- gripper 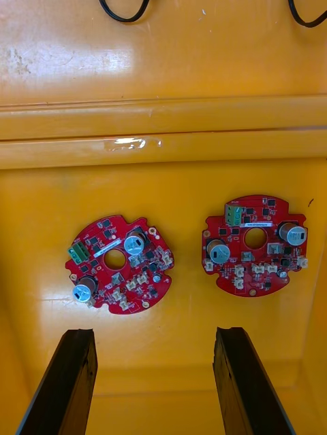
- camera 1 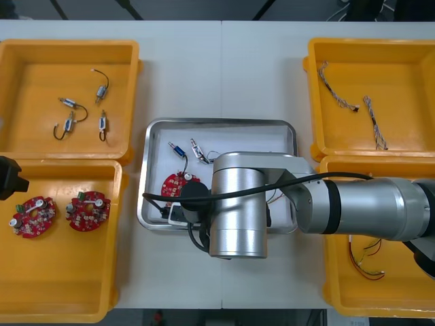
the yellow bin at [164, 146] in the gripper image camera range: 14.5cm.
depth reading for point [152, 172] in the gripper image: 21.5cm.
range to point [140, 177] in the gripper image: 21.6cm.
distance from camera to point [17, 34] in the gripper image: 18.3cm.
